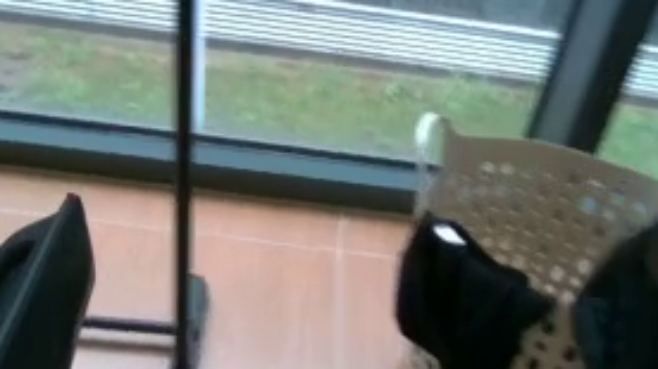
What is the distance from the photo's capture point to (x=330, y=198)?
101.5 cm

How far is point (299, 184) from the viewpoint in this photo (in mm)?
1008

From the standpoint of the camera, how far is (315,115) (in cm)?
107.4

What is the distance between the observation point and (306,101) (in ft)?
3.52
